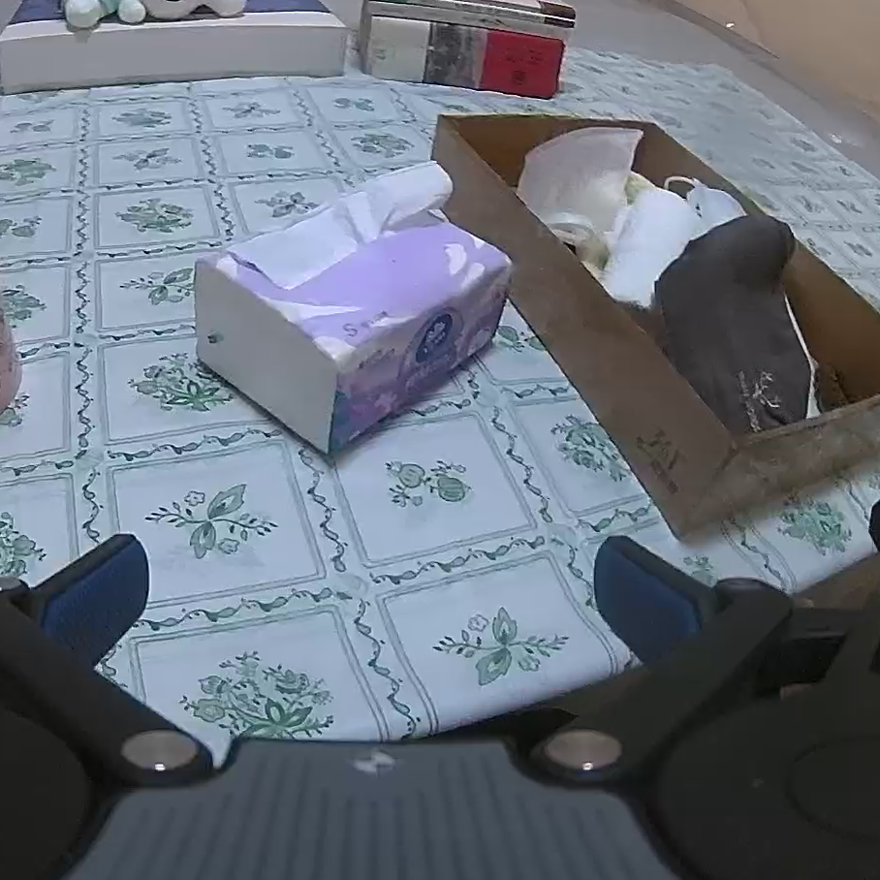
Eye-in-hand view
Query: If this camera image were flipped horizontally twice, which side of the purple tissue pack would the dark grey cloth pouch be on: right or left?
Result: Right
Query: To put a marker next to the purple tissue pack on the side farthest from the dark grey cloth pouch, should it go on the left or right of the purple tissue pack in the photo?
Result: Left
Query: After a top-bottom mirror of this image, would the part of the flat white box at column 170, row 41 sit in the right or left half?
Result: Left
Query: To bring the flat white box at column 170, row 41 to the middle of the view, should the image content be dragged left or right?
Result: Right
